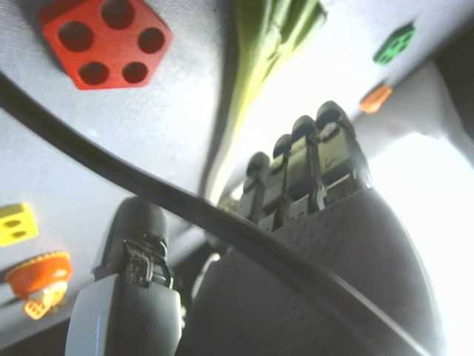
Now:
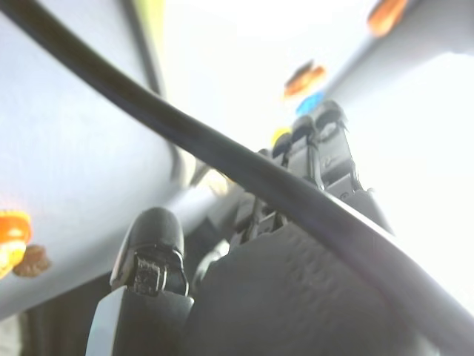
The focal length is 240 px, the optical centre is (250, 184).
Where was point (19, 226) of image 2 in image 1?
[62, 266]
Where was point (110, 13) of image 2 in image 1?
[209, 113]
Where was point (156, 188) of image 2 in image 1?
[170, 227]
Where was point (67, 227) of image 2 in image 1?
[86, 264]
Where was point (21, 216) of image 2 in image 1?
[63, 256]
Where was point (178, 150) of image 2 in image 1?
[201, 195]
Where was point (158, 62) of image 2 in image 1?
[228, 143]
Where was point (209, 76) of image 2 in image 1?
[248, 145]
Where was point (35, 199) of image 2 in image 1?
[80, 240]
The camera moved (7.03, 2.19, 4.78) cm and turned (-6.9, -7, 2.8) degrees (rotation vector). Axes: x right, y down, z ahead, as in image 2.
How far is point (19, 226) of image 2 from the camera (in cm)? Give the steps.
Same point in image 1: (62, 266)
Lens distortion: too large to triangulate
Depth ~ 23.8 cm
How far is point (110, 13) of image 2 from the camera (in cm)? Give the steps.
Same point in image 1: (209, 113)
Lens distortion: small
Corrected for the turn = (209, 113) rotated by (6.9, 7, -2.8) degrees = (233, 83)
Parallax in x = 233 - 110 = 123 px
Pixels from centre = 233 - 250 = -17 px
Depth = (focal length * move right - pixels from centre * move ahead) / parallax = (240 * 7.03 - (-17) * 4.78) / 123 = (1687.2 - (-81.26)) / 123 = 1768.46 / 123 = 14.4 cm
